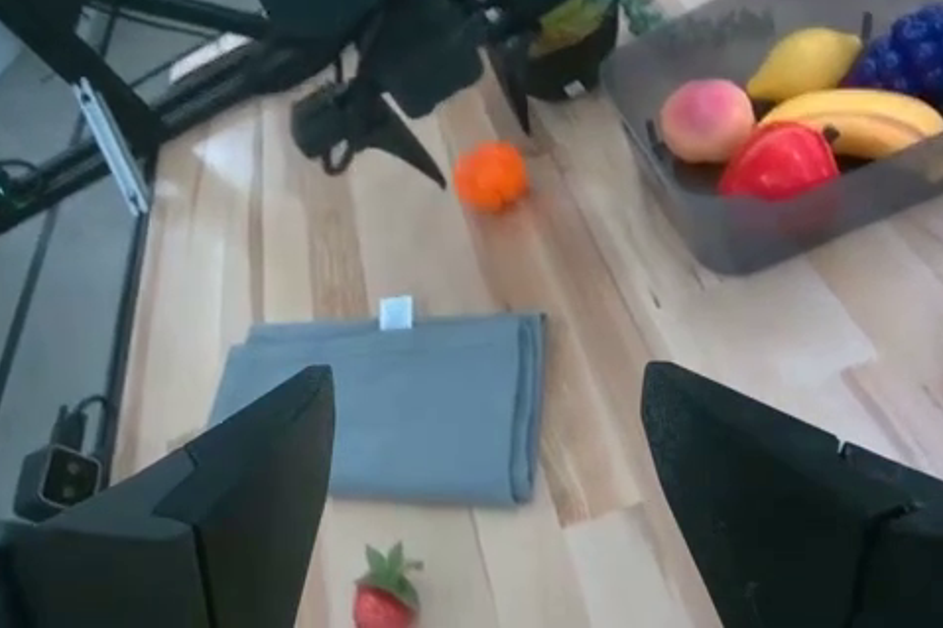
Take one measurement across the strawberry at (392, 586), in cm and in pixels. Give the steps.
True size: about 2.9 cm
Edge pixels: (356, 583), (413, 588)
Apparent size = sqrt((413 - 356)^2 + (588 - 583)^2) = 57 px
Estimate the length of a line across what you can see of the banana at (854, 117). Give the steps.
True size: about 3.5 cm
Edge pixels: (850, 154), (858, 89)
Apparent size = sqrt((858 - 850)^2 + (154 - 89)^2) = 65 px
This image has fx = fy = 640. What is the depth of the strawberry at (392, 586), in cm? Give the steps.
Distance = focal length * true size / apparent size = 640 * 2.9 / 57 = 32.6 cm
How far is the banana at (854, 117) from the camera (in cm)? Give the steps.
Distance = focal length * true size / apparent size = 640 * 3.5 / 65 = 34.5 cm
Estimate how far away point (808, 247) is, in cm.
34.7
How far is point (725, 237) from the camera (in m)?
0.335
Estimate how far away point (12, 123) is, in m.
3.421
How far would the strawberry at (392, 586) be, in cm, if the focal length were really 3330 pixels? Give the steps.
Distance = focal length * true size / apparent size = 3330 * 2.9 / 57 = 169.4 cm
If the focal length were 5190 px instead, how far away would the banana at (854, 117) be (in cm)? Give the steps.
Distance = focal length * true size / apparent size = 5190 * 3.5 / 65 = 279.5 cm
